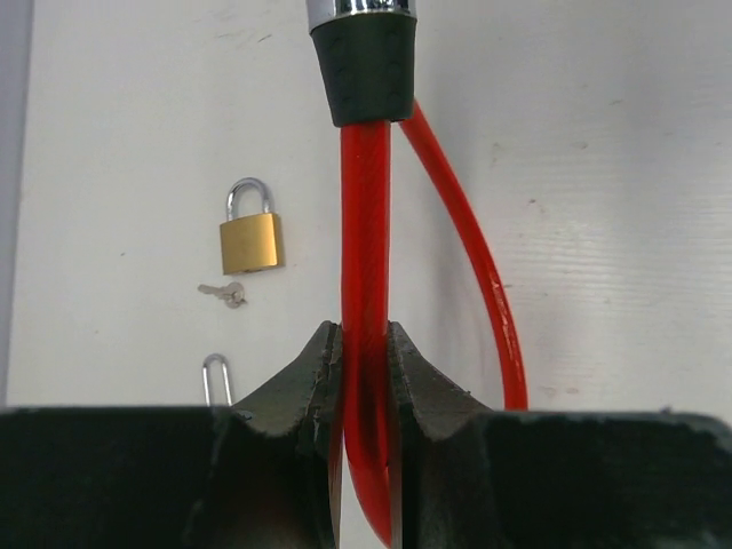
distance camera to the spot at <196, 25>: 377 millimetres
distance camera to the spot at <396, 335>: 127 millimetres
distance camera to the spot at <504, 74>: 284 millimetres
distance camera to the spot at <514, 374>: 264 millimetres
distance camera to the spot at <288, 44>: 343 millimetres
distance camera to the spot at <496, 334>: 270 millimetres
